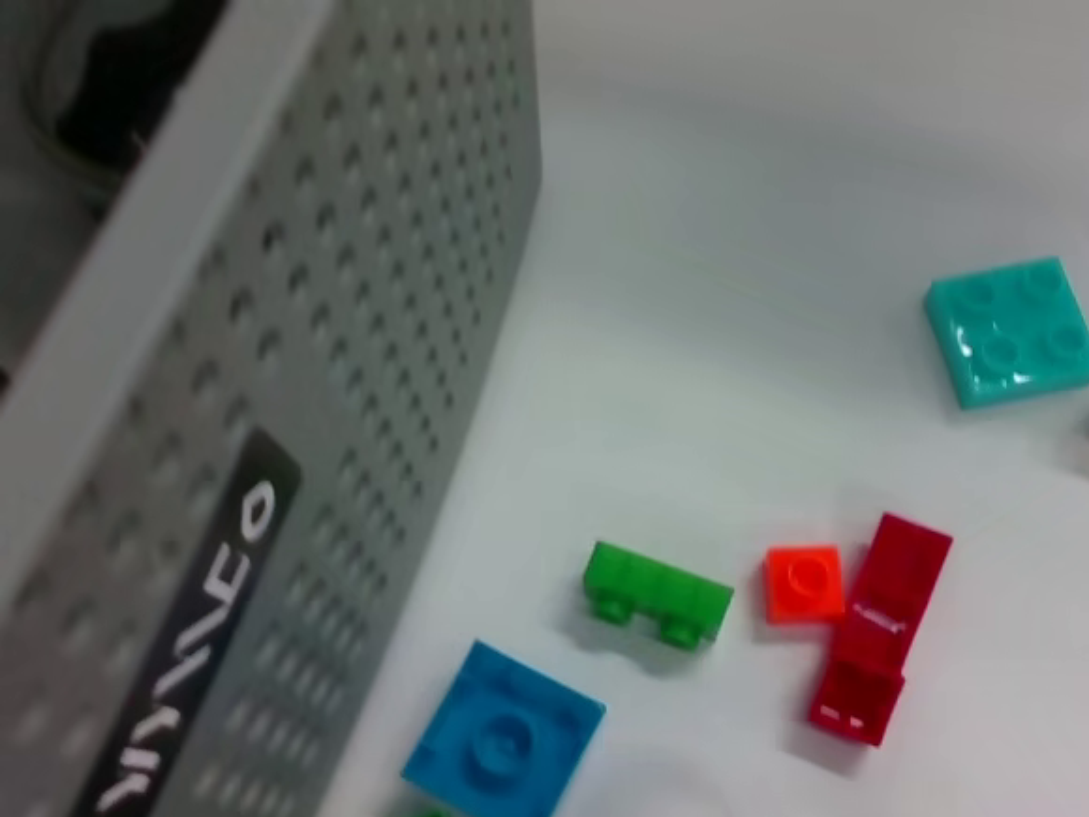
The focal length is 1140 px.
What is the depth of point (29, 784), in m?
0.126
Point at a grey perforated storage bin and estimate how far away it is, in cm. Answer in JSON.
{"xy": [235, 414], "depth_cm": 14.5}
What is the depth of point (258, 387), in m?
0.149
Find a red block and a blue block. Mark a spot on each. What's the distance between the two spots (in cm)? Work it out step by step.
Red block: at (853, 703), depth ≈ 24.1 cm
Blue block: at (498, 752), depth ≈ 23.9 cm
Difference across the image ≈ 7.5 cm
Depth difference = 24.1 - 23.9 = 0.2 cm
Total distance = sqrt(difference across the image^2 + depth difference^2) = sqrt(7.5^2 + 0.2^2) = 7.5 cm
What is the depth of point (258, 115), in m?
0.117
